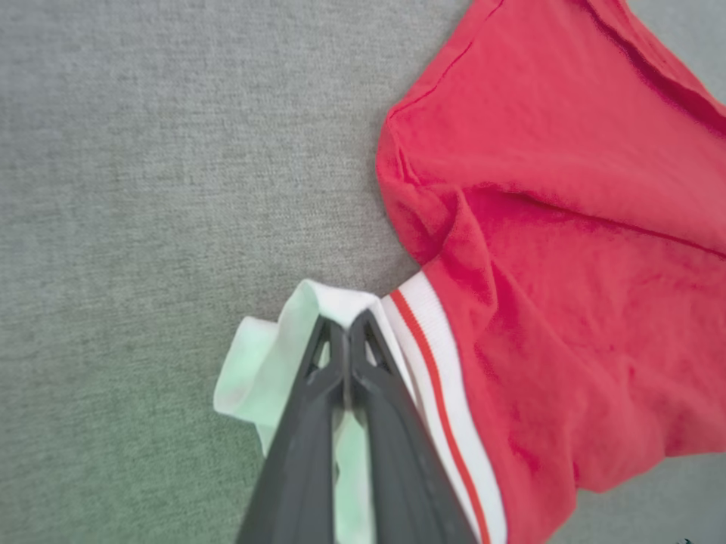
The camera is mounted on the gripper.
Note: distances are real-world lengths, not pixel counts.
The point at column 128, row 131 lies at a distance from the point at column 336, row 344 of about 9.5cm.
Between the point at column 625, row 111 and the point at column 355, row 50, the one that comes first in depth is the point at column 355, row 50.
The point at column 336, row 344 appears at a camera distance of 8.4cm.
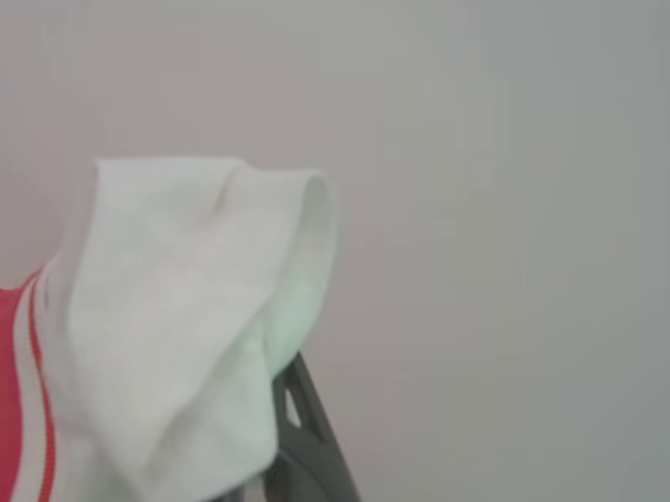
The point at column 555, row 31 lies at a distance from the point at column 605, row 225 of about 11.2cm.
Between the point at column 445, row 14 and the point at column 605, row 225, the one that comes first in depth is the point at column 445, row 14.
The point at column 460, row 64 appears at a camera distance of 29.0cm.
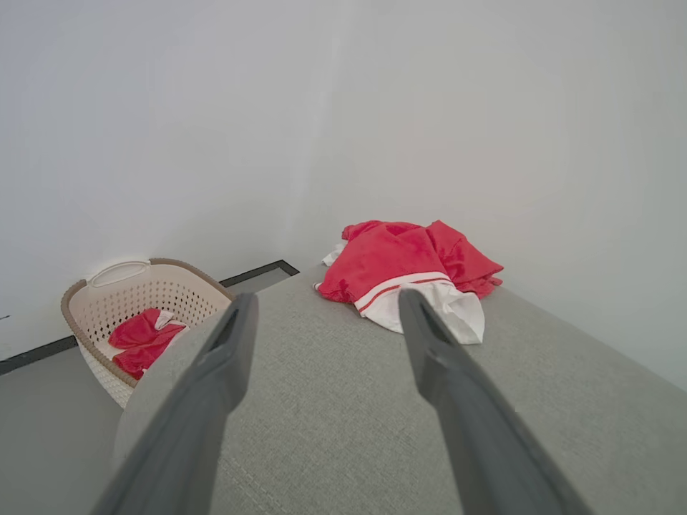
The point at column 498, row 409 lies at a distance from the point at column 280, row 445 of about 24.5cm.
Between the point at column 612, row 117 and the point at column 280, row 445, the one that comes first in depth is the point at column 280, row 445.
The point at column 72, row 290 appears at a camera distance of 56.1cm.
